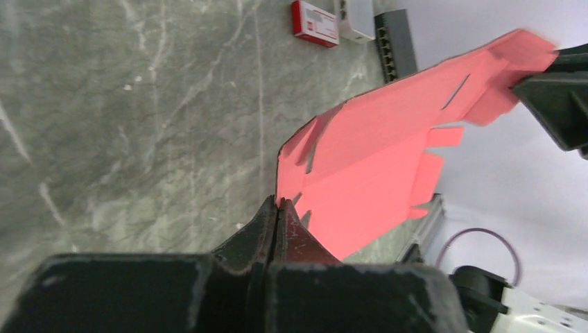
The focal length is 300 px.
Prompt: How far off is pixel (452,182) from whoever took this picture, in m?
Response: Roughly 0.682 m from the viewpoint.

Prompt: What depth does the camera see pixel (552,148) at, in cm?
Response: The camera is 54.1 cm from pixel (552,148).

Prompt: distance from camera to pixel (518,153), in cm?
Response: Depth: 57.9 cm.

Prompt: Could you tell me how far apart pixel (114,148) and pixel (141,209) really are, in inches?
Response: It's about 1.8 in.

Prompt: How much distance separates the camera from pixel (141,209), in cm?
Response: Estimated at 21.4 cm.

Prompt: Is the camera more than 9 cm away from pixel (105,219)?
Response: Yes.

